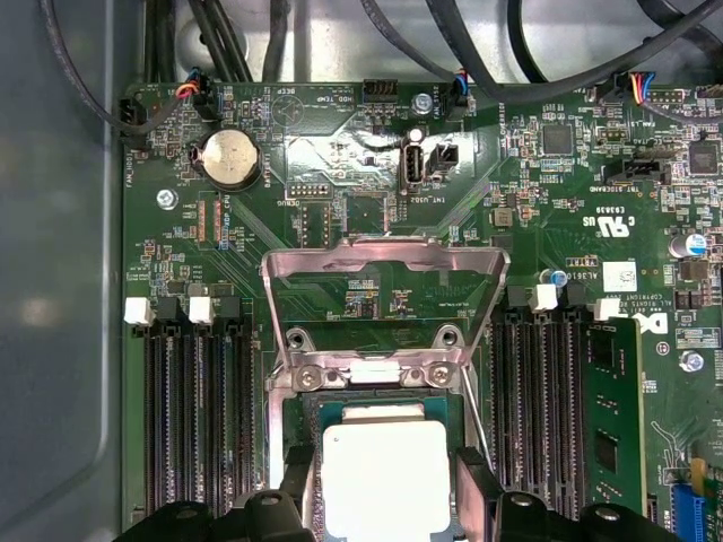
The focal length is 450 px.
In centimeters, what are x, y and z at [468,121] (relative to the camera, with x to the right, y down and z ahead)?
(4.1, -5.9, 16.9)

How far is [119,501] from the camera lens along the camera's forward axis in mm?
157

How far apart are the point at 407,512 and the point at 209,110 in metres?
0.153

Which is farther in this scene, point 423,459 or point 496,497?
point 423,459

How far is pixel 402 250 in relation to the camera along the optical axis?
0.104 m

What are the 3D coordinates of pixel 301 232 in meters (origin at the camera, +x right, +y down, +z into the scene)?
(-0.021, -0.016, 0.165)

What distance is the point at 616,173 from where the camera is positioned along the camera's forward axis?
16.4 cm

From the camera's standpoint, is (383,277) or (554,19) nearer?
(383,277)

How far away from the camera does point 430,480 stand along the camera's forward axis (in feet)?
0.481

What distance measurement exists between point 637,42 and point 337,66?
12.7cm

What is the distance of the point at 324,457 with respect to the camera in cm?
15.0

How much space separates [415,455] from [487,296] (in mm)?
60

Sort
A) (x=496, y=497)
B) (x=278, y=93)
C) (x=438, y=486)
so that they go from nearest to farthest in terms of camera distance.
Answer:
(x=496, y=497) < (x=438, y=486) < (x=278, y=93)

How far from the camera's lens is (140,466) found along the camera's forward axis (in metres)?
0.156

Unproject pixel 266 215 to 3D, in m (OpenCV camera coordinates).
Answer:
(-0.034, -0.022, 0.164)

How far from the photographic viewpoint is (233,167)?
6.26 inches

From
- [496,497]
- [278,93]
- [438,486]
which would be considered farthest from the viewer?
[278,93]

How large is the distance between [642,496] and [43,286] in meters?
0.184

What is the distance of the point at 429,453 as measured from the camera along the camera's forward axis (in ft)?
0.482

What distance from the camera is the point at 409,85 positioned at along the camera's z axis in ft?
0.553

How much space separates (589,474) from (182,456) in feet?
0.475

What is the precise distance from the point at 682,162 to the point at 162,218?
0.199m

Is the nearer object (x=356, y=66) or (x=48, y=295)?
(x=48, y=295)
